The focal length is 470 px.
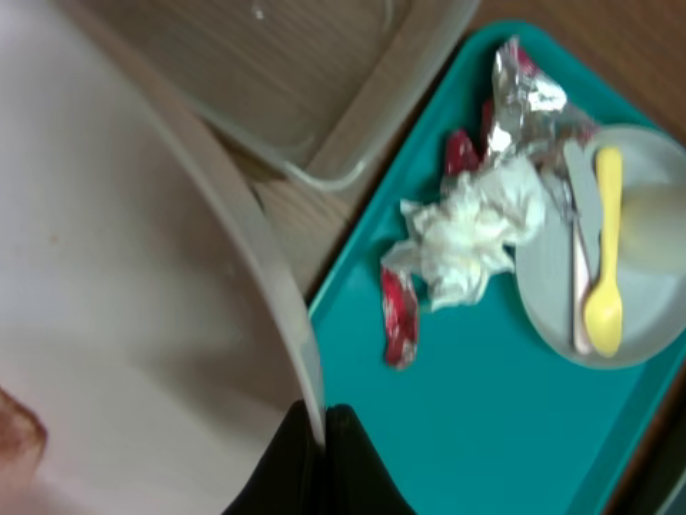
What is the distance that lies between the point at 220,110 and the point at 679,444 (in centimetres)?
46.0

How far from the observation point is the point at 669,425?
0.423 m

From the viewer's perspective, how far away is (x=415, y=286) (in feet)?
1.096

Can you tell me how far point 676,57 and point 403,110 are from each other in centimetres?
30.7

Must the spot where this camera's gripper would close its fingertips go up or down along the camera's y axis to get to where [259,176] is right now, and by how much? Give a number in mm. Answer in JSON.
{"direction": "up", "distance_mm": 89}

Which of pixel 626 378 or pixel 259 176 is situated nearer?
pixel 259 176

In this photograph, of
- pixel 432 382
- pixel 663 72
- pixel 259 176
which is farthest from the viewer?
pixel 663 72

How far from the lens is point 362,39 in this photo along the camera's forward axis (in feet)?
1.062

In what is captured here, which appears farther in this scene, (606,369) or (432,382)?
(606,369)

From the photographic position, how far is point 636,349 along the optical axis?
1.258 feet

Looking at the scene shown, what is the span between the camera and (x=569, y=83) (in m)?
0.357

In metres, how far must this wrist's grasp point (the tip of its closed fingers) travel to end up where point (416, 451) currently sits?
0.293

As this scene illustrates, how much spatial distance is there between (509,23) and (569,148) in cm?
9.9

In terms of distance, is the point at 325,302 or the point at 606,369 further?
the point at 606,369

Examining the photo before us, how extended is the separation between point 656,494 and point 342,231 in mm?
347

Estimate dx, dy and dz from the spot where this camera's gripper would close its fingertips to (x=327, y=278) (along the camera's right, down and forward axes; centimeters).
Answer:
(-0.5, -2.0, 22.4)

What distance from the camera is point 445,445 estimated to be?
36.4 cm

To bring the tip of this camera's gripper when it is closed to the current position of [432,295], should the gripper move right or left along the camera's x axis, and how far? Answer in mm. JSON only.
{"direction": "right", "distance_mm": 67}

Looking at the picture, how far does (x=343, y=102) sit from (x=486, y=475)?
1.016 feet

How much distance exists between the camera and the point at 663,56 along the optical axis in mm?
391

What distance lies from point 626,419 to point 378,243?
26.9 centimetres

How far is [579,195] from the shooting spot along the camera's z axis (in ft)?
1.144

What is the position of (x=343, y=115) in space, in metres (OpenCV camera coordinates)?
(0.000, -0.099, 0.325)

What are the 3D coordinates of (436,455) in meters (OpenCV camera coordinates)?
(0.072, 0.154, 0.363)

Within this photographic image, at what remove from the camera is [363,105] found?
32.8cm

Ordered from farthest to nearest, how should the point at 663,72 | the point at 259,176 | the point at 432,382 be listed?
the point at 663,72 → the point at 432,382 → the point at 259,176

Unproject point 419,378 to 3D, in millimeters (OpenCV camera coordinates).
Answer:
(57, 91, 354)
